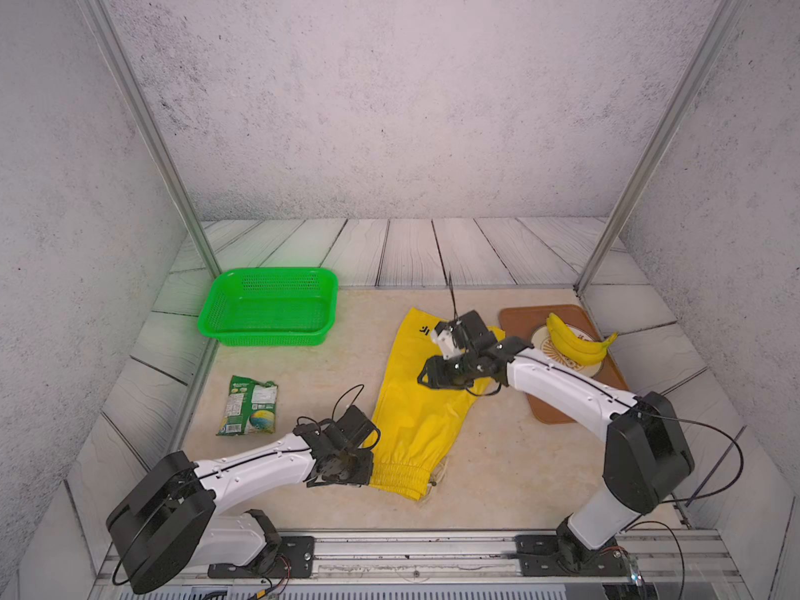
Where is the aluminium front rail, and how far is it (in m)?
(392, 567), 0.735 m
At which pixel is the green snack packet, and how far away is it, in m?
(251, 406), 0.936 m
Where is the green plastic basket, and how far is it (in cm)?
(241, 306), 118.0 cm
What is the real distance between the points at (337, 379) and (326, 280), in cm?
33.0
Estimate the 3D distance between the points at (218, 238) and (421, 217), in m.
0.603
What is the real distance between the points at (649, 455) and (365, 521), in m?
0.564
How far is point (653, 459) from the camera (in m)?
0.453
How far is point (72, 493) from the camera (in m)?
0.662
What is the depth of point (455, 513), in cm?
80.5
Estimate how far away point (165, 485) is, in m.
0.439
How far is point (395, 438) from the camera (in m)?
0.878
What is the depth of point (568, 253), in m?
1.174
